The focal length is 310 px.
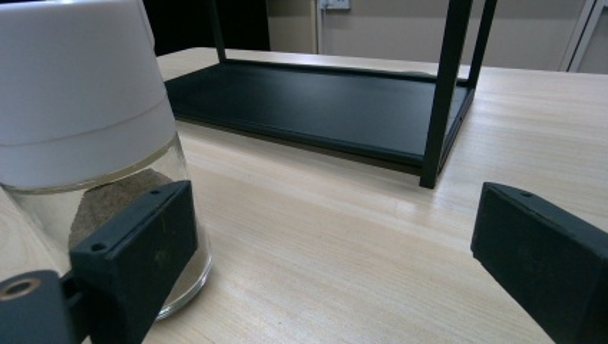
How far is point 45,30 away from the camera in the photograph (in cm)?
8.7

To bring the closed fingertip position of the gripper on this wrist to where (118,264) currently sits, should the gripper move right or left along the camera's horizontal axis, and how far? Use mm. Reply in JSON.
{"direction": "left", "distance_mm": 44}

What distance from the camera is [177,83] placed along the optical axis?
1.464 ft

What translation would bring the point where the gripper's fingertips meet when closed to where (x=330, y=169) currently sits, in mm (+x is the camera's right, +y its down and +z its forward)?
(13, -8, 142)

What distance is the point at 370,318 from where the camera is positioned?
0.146m

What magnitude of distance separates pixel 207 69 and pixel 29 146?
44.4cm

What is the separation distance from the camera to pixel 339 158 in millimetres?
269

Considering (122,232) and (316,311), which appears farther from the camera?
(316,311)

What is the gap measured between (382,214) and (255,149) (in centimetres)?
13.8

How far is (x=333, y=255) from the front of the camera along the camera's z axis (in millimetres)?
179

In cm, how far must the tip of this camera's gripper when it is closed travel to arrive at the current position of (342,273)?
7.5

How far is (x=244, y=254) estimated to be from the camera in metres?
0.184

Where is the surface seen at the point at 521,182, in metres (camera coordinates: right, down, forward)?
(0.159, 0.008, 0.227)

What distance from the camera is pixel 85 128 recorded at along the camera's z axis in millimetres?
100

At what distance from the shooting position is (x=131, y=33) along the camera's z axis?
106mm

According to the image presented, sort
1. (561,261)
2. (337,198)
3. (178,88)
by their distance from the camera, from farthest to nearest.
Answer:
(178,88), (337,198), (561,261)

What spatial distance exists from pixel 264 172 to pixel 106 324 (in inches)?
7.87

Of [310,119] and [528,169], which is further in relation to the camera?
[310,119]

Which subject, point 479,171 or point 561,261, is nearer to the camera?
point 561,261

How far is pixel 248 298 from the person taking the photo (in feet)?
0.521

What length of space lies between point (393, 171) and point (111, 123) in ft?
0.651

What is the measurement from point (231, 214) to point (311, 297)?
87mm

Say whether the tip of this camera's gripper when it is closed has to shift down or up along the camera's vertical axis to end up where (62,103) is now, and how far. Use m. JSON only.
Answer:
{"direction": "up", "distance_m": 0.027}

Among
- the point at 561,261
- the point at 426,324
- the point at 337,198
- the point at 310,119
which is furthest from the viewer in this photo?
the point at 310,119

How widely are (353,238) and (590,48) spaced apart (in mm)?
1338

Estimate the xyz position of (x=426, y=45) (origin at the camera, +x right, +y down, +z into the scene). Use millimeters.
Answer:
(528, -544, 1332)

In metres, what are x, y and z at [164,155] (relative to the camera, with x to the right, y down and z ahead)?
(-0.055, -0.006, 0.124)
